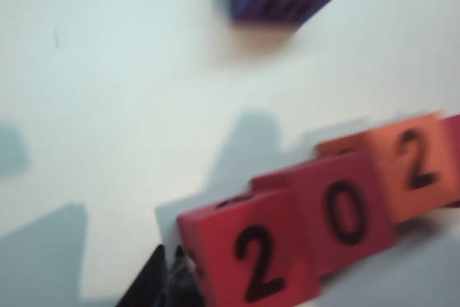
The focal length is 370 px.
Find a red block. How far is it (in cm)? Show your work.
Pixel: (339, 196)
Edge pixels: (309, 162), (343, 265)
Span in the image = sqrt((343 - 309)^2 + (265 - 162)^2) = 108 px
True span: about 5.2 cm
Distance from the camera = focal length * true span / span in the image = 370 * 5.2 / 108 = 17.8 cm
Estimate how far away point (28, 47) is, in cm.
20.6
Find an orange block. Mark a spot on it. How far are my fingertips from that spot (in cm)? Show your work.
Where the fingertips would meet: at (168, 260), depth: about 9.5 cm
Orange block: at (412, 151), depth: about 20.3 cm
Forward = object depth - fingertip depth = 20.3 - 9.5 = 10.8 cm
Right of the fingertips: about 12.2 cm
Down from the fingertips: about -1.6 cm
Straight-line distance = sqrt(forward^2 + right^2 + down^2) = sqrt(10.8^2 + 12.2^2 + (-1.6)^2) = 16.4 cm
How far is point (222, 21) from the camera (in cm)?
24.1
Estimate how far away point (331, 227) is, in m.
0.183
